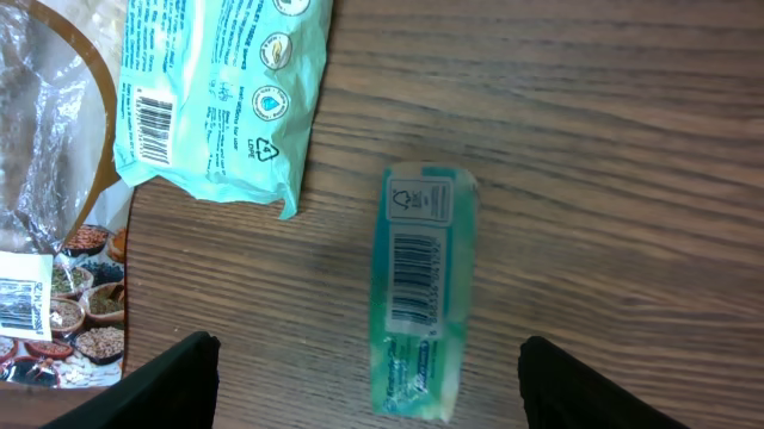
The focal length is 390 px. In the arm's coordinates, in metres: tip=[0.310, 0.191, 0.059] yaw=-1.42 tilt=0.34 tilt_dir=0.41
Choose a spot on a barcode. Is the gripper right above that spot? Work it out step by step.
Barcode: pixel (414, 303)
Spot straight below the gripper: (383, 325)
Error right in the picture ≈ 0.009 m
Error up in the picture ≈ 0.008 m
Picture right, in the arm's axes = (cos(yaw), sin(yaw)) = (cos(-1.42), sin(-1.42)) = (0.150, -0.989)
Picture up, in the arm's axes = (-sin(yaw), cos(yaw)) = (0.989, 0.150)
Move = error right × picture right + error up × picture up = 0.009 × (0.150, -0.989) + 0.008 × (0.989, 0.150) = (0.009, -0.008) m
Target = tip + move = (0.310, 0.191) + (0.009, -0.008) = (0.319, 0.183) m
Distance to move = √(0.009² + (-0.008)²) = 0.012 m
Lined up (within 0.02 m)? 0.012 < 0.02, so yes
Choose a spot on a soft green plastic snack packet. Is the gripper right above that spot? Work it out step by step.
Soft green plastic snack packet: pixel (223, 57)
Spot straight below the gripper: (383, 325)
Error right in the picture ≈ -0.059 m
Error up in the picture ≈ 0.085 m
Picture right, in the arm's axes = (cos(yaw), sin(yaw)) = (cos(-1.42), sin(-1.42)) = (0.150, -0.989)
Picture up, in the arm's axes = (-sin(yaw), cos(yaw)) = (0.989, 0.150)
Move = error right × picture right + error up × picture up = -0.059 × (0.150, -0.989) + 0.085 × (0.989, 0.150) = (0.075, 0.071) m
Target = tip + move = (0.310, 0.191) + (0.075, 0.071) = (0.385, 0.262) m
Distance to move = √(0.075² + 0.071²) = 0.103 m
Lined up (within 0.02 m)? 0.103 ≥ 0.02, so no
